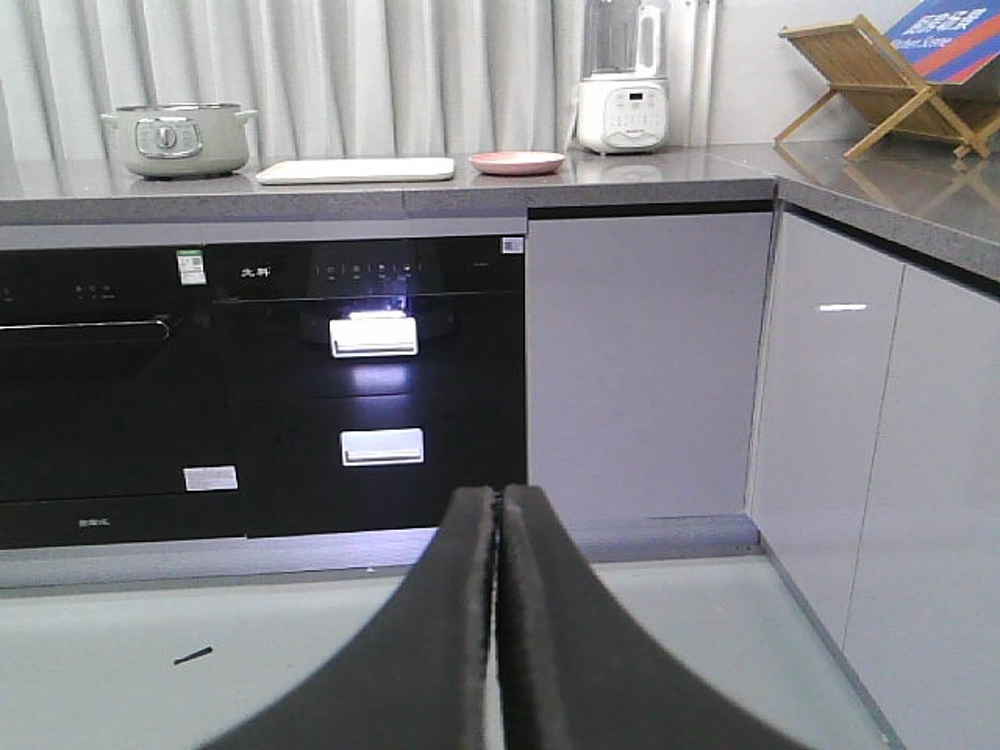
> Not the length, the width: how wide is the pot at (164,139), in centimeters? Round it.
Around 13 cm
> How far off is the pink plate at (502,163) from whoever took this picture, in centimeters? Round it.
Around 150 cm
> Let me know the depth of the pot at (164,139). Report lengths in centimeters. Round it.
Around 148 cm
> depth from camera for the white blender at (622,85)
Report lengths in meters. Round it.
Around 1.75 m
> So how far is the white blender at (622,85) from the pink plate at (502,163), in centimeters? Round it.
Around 44 cm
